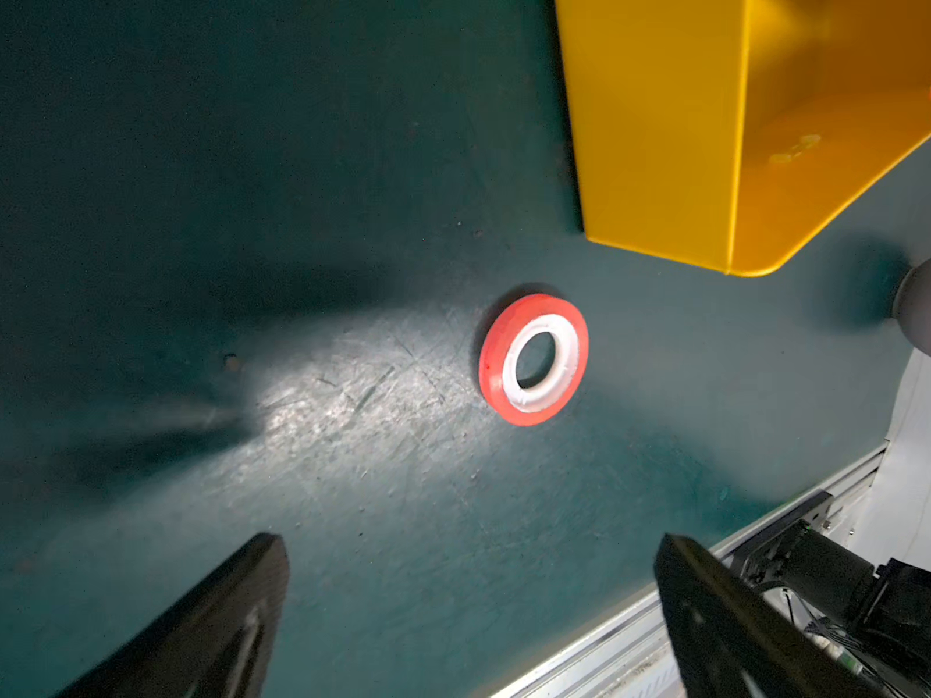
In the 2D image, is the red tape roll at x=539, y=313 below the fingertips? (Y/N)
N
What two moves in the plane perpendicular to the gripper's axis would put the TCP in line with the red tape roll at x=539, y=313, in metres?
0.025 metres to the right and 0.029 metres up
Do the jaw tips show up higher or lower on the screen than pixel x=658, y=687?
higher
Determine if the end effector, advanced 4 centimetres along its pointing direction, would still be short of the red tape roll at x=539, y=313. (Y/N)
Y
